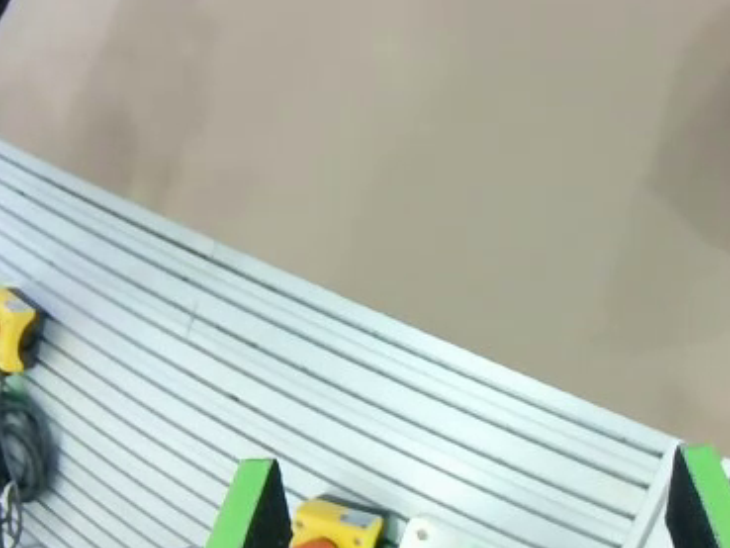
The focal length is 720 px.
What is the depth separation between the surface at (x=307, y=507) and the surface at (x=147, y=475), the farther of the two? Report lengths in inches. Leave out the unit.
5.4

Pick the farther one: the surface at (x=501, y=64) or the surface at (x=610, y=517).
surface at (x=610, y=517)

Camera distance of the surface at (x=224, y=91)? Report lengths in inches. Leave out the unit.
22.0

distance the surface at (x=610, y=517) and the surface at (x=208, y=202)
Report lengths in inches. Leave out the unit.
16.7

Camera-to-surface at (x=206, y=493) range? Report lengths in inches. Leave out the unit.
29.1

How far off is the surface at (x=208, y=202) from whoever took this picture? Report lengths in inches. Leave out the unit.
22.3

